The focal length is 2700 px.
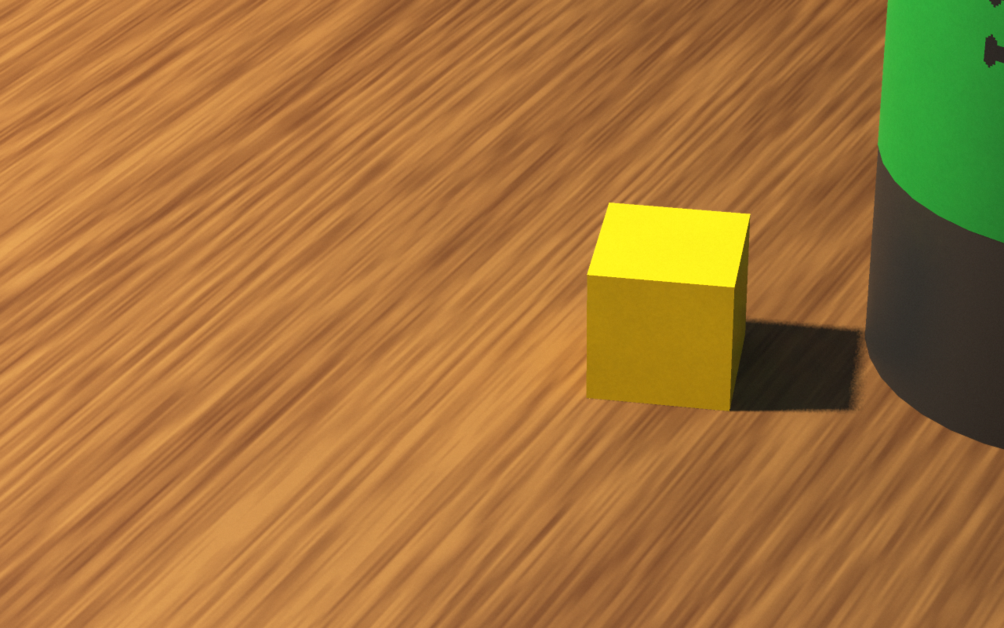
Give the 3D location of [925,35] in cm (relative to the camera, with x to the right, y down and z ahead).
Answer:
(6.9, -4.5, 43.9)

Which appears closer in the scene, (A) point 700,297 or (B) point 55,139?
(A) point 700,297

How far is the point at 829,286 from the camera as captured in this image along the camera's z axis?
1.667ft

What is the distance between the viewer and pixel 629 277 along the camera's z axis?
0.463 metres

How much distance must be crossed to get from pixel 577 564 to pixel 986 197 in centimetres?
9.0

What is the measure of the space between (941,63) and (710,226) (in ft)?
0.191

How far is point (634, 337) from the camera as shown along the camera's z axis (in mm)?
468

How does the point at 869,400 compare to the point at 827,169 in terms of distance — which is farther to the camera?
the point at 827,169

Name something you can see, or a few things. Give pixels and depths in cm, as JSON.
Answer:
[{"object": "block", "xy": [667, 306], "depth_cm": 46.4}]

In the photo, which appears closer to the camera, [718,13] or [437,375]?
[437,375]

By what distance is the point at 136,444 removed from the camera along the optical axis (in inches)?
18.36

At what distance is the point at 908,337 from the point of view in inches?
18.43

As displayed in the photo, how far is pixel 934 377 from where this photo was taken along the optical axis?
1.527 feet

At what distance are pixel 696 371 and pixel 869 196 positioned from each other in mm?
85

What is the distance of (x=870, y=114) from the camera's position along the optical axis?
56.7 cm

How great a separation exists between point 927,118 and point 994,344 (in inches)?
1.58

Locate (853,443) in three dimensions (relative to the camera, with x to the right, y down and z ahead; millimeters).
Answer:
(61, 22, 464)

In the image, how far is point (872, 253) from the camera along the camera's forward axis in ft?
1.577
